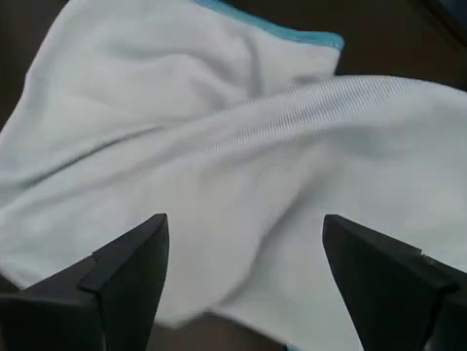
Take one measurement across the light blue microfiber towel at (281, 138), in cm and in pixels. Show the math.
Actual span ~ 15.7 cm
Endpoints: (234, 320), (310, 32)
Apparent span = sqrt((310 - 234)**2 + (320 - 32)**2) = 298 px
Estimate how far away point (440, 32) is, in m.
0.19
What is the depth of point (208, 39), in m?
0.18
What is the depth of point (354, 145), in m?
0.15
